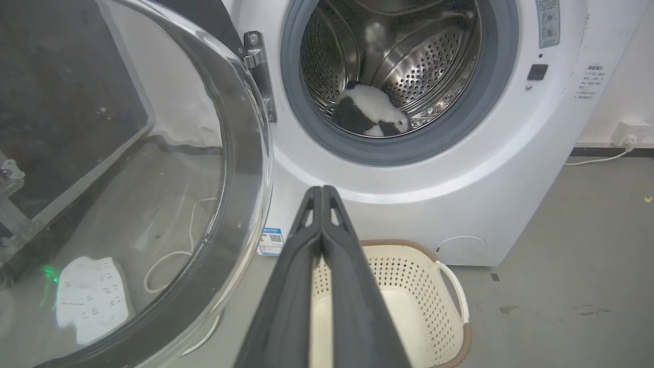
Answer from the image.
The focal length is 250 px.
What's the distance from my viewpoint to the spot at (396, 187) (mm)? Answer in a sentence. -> Relative to the camera, the spot at (396, 187) sits at a depth of 497 millimetres.
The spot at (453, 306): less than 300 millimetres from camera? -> Nope
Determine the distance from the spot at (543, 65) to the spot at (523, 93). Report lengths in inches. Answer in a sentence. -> The direct distance between the spot at (543, 65) and the spot at (523, 93) works out to 1.7 inches.
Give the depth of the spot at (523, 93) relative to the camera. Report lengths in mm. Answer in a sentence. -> The distance between the lens and the spot at (523, 93) is 366 millimetres.
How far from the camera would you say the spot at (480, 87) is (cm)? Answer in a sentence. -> From the viewpoint of this photo, the spot at (480, 87) is 38.0 centimetres away.
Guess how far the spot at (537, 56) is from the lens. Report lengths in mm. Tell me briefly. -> The depth of the spot at (537, 56) is 334 millimetres.
